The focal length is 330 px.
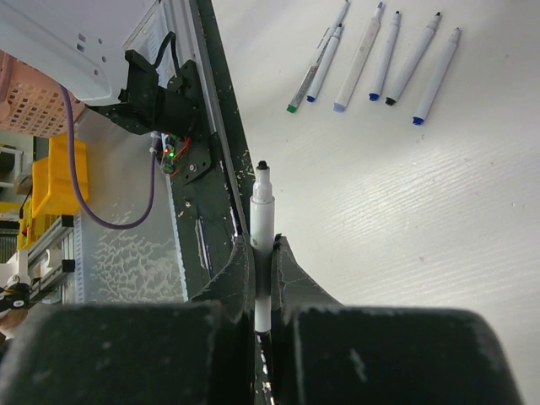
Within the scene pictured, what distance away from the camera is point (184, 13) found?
565mm

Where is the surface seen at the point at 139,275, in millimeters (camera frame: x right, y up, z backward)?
(-218, -120, -549)

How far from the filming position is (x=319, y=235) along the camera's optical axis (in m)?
0.34

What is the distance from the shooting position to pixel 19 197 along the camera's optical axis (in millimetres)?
3832

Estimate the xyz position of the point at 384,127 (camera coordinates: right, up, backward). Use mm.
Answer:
(107, 71, -308)

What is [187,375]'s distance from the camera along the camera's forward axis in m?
0.03

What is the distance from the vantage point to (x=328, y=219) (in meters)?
0.34

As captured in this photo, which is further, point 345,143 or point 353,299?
point 345,143

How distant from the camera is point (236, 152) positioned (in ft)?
1.47

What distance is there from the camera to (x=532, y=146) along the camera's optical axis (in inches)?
9.22

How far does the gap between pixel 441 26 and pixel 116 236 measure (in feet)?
1.94

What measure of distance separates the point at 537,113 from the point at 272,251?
237mm

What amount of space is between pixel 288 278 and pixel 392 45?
11.69 inches

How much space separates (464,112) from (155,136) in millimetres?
459

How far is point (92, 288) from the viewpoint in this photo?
2.162ft

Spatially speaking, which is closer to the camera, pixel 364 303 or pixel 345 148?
pixel 364 303

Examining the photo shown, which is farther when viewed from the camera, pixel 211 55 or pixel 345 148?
pixel 211 55

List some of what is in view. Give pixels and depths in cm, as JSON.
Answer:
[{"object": "bared pen", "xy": [262, 212], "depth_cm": 11.5}]
